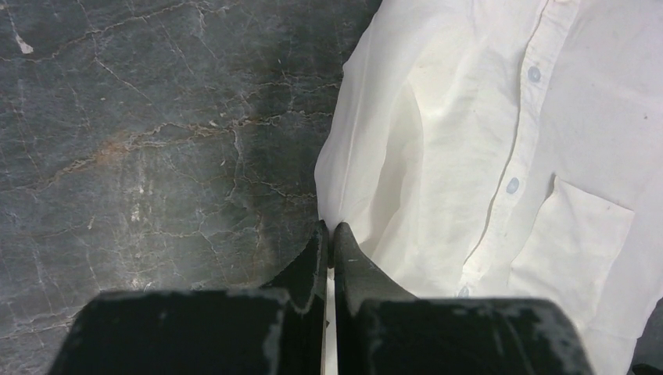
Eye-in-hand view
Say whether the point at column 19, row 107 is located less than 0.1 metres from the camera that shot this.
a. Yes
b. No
b.
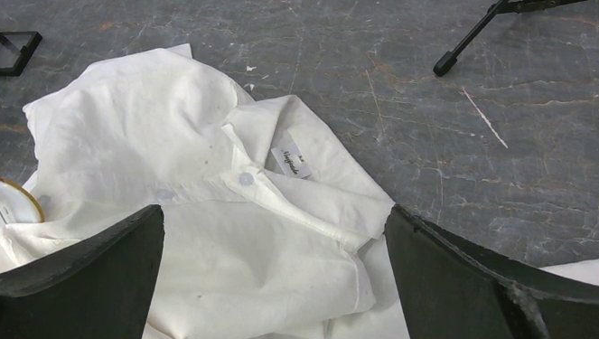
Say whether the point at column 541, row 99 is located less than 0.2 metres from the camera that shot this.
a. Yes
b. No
b.
